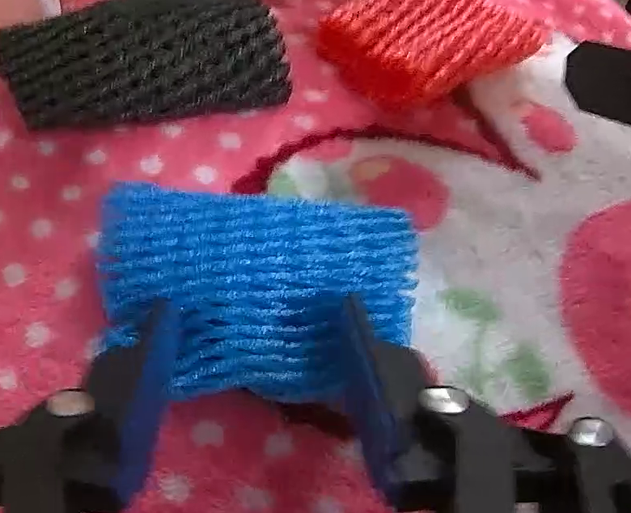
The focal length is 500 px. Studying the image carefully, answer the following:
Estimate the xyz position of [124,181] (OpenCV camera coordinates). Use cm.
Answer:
(-5.5, -2.1, 13.5)

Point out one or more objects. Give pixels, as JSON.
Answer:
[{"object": "blue net", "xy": [255, 276]}]

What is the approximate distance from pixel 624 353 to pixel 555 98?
11.6 centimetres

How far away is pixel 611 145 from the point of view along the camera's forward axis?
0.190m

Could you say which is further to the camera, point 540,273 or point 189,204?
point 540,273

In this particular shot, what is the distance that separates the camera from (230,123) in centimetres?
16.5

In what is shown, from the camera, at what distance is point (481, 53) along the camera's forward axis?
0.170 meters

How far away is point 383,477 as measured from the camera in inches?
2.89

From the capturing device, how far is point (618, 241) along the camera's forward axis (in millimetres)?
165

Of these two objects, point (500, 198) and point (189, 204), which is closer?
point (189, 204)

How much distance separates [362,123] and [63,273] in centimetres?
11.3

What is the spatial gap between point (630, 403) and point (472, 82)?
0.140 meters

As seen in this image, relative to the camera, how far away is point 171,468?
0.112 meters

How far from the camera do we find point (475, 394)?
5.22 inches

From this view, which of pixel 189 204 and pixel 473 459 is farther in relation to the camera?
pixel 189 204

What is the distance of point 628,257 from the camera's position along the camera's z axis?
0.162 m

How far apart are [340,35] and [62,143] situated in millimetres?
108

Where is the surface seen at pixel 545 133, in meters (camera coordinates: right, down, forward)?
(0.097, -0.047, 0.187)
